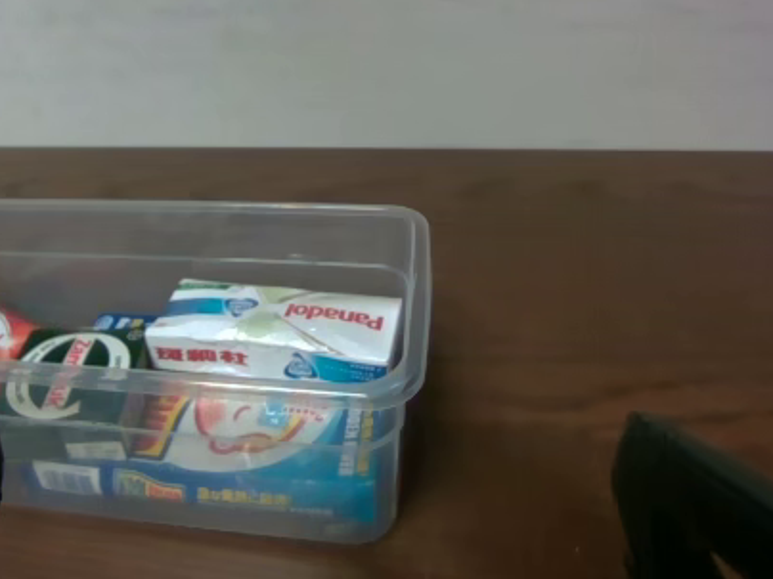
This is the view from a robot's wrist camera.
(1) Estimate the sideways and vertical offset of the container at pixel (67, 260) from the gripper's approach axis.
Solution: 14.0 centimeters left / 9.3 centimeters down.
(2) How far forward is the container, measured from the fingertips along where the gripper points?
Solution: ~24.8 centimeters.
